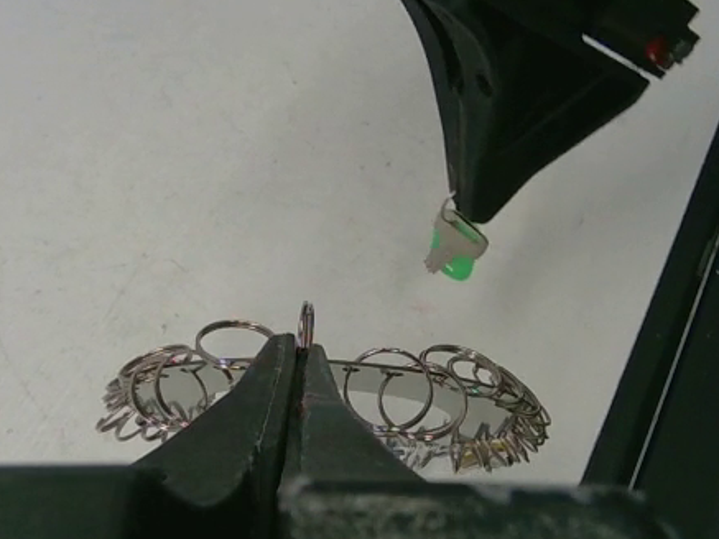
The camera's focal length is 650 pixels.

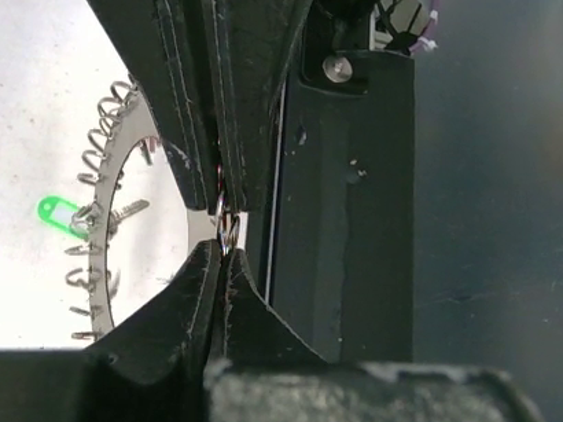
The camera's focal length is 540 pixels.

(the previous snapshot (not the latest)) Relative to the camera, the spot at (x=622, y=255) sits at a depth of 0.425 metres.
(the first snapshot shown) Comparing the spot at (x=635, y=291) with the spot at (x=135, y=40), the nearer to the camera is the spot at (x=635, y=291).
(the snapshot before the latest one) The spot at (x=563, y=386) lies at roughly 0.394 metres from the camera.
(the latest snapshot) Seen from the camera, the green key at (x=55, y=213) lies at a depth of 0.419 metres.
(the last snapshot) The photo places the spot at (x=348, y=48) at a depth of 0.538 metres.
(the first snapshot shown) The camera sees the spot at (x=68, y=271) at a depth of 0.450 metres.
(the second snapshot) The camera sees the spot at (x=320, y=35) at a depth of 0.530 metres.
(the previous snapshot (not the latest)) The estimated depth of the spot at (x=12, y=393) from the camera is 0.416 metres.
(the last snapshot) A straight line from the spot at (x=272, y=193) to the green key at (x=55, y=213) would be 0.187 metres long.
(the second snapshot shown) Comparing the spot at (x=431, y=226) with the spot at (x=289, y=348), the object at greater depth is the spot at (x=431, y=226).
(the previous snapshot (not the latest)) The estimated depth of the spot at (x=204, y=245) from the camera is 0.450 metres.
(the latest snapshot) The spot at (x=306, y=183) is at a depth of 0.498 metres.
